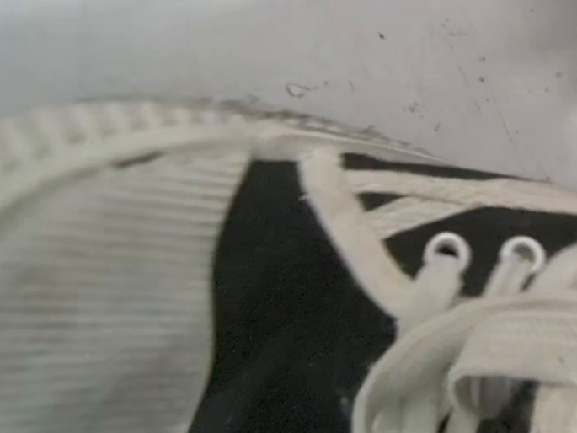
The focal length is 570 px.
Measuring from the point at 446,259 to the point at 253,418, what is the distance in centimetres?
4.2

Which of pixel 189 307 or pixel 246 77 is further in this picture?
pixel 246 77

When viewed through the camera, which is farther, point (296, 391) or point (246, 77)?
point (246, 77)

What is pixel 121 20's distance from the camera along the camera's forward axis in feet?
0.43

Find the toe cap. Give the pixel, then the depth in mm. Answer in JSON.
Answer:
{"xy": [24, 345], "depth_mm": 108}

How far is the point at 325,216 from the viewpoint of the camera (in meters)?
0.10

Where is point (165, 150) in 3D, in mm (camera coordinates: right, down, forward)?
(-18, -11, 106)

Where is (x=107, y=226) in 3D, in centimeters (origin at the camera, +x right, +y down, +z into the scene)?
(-2.5, 0.0, 10.6)

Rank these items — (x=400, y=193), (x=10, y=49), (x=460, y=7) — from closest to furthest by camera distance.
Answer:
(x=400, y=193), (x=10, y=49), (x=460, y=7)

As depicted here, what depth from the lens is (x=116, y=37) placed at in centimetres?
13.1

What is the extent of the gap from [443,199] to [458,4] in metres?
0.07

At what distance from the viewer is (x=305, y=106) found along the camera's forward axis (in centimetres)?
14.4

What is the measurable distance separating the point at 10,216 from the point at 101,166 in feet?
0.04

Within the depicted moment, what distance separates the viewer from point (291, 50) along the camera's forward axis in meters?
0.14

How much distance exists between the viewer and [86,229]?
0.10m

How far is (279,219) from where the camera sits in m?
0.11

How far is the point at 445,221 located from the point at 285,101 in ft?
0.19

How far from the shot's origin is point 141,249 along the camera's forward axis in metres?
0.11
